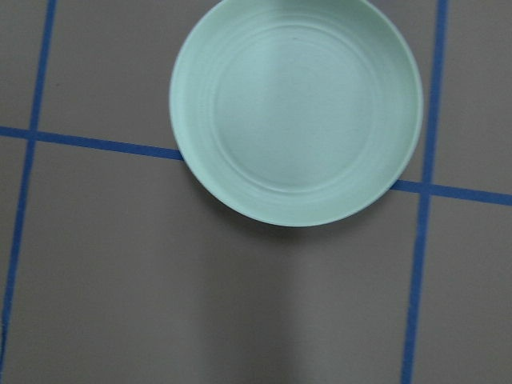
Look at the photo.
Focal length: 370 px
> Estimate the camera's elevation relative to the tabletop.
Roughly 36.8 cm.
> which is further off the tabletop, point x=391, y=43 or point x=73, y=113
Point x=391, y=43.
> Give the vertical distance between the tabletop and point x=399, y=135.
Roughly 2.5 cm.
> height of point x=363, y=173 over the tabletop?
Roughly 1.9 cm.
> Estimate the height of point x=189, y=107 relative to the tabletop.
Roughly 1.6 cm.
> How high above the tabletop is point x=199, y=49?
Roughly 2.0 cm.
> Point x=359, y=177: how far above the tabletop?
Roughly 1.9 cm.
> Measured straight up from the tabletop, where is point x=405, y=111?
Roughly 2.5 cm.
